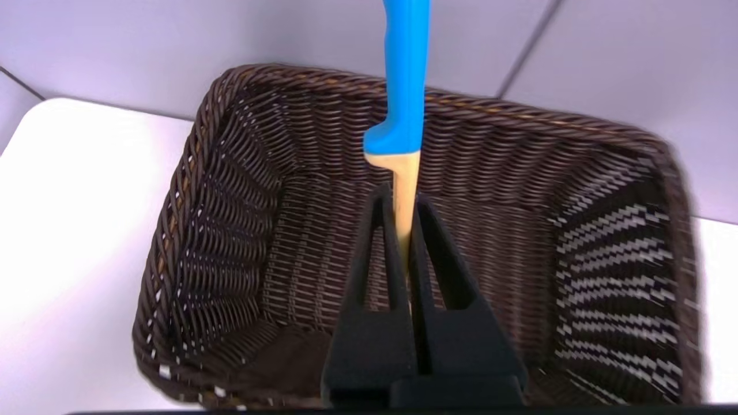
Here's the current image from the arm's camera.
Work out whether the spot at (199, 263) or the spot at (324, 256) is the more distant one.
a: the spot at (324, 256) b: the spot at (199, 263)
a
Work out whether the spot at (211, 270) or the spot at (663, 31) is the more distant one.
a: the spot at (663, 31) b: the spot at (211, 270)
b
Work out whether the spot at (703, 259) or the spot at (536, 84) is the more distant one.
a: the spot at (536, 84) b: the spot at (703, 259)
b
